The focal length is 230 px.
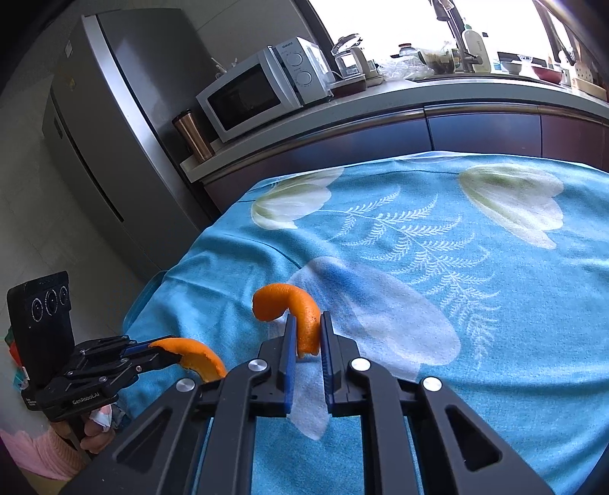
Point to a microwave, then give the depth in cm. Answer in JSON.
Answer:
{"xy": [263, 91], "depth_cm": 61.8}

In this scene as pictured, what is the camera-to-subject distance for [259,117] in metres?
0.694

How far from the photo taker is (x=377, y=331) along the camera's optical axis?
147mm

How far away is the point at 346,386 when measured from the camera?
0.072m

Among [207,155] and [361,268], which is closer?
[361,268]

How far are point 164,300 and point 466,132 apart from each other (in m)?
0.692

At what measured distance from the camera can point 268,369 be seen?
7.8 cm

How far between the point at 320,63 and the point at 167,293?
32.88 inches

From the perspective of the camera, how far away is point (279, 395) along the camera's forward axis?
69 mm

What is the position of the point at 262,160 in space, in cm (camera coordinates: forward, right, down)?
(62.1, -12.7, -29.9)

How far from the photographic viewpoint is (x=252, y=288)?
0.234 metres

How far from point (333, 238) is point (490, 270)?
152 millimetres

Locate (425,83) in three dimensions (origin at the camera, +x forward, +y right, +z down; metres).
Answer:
(0.391, 0.295, -0.444)

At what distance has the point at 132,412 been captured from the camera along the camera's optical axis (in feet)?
0.537

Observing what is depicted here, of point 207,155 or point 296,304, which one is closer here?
point 296,304

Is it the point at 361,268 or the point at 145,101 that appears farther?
the point at 145,101

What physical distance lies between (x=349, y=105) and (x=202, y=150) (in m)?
0.523

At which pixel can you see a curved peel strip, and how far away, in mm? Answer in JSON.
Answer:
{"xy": [306, 316], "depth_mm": 130}

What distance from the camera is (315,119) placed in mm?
497
